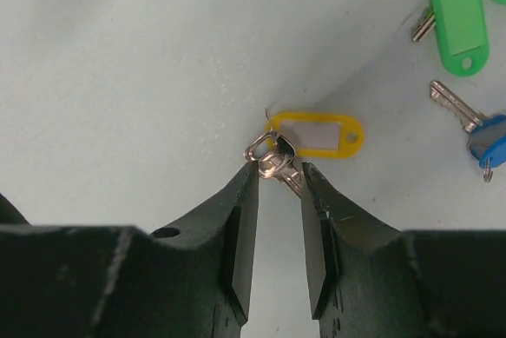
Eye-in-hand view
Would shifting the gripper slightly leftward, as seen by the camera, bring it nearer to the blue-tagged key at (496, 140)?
No.
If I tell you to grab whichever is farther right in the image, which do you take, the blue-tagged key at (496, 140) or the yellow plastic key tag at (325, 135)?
The blue-tagged key.
